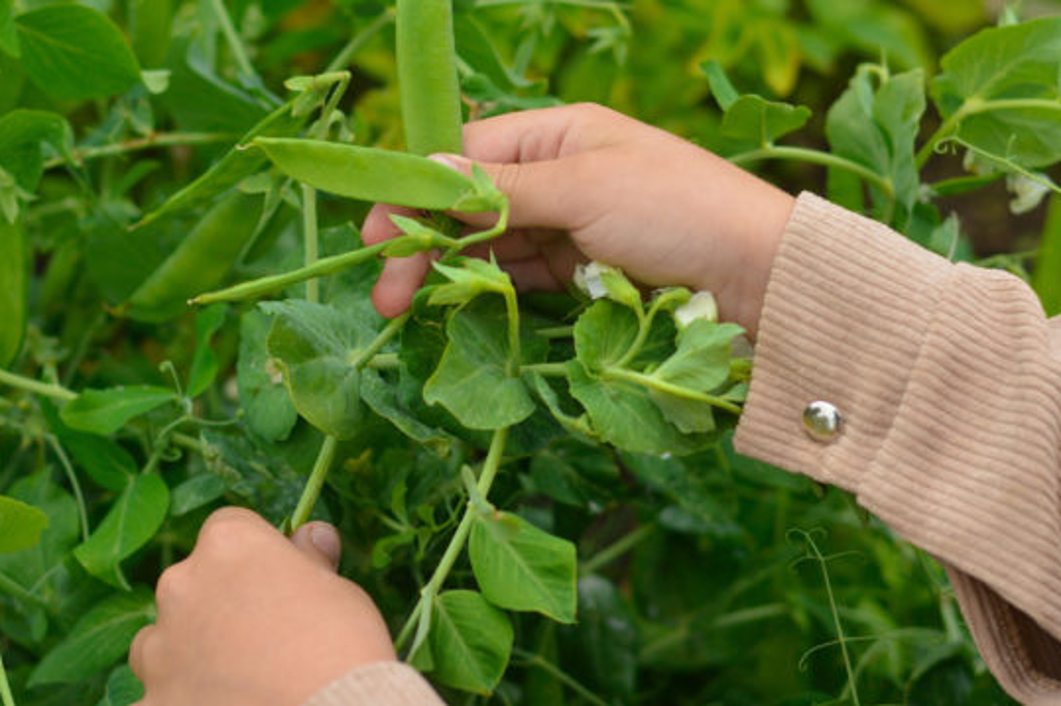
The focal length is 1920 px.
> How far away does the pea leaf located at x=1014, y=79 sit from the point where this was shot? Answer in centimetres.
67 cm
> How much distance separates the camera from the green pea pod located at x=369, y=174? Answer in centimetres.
58 cm
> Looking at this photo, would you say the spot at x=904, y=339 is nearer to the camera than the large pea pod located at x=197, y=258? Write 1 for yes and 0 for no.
1
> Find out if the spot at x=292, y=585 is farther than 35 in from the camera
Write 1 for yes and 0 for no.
0
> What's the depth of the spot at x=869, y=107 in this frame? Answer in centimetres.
69 cm
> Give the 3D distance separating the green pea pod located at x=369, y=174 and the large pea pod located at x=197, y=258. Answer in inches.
5 in
